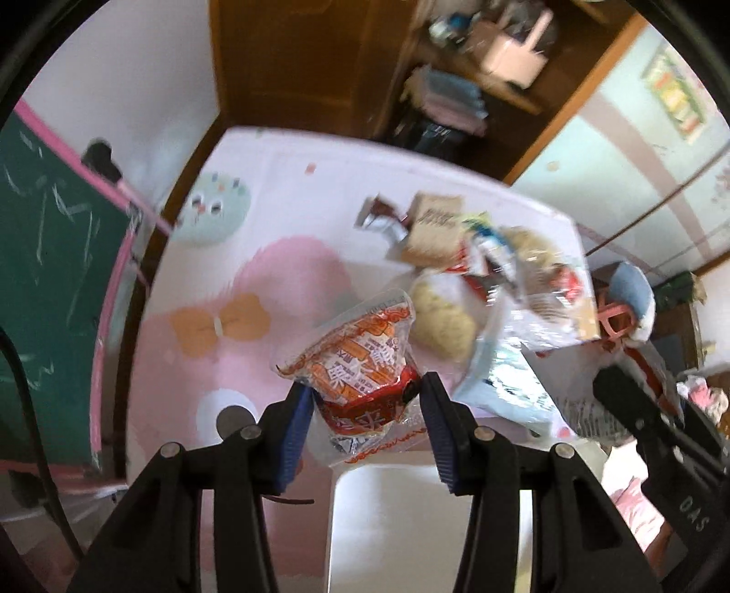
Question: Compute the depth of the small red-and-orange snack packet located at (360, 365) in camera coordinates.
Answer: Somewhere near 4.1 in.

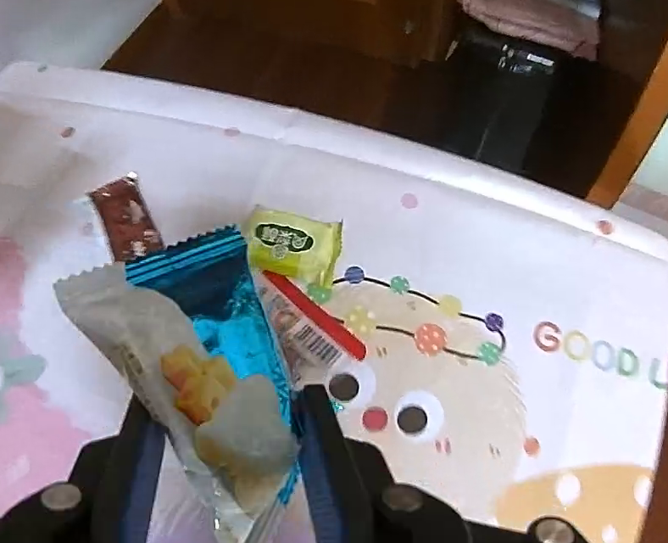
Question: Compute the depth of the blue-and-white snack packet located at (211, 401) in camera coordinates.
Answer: Somewhere near 4.3 in.

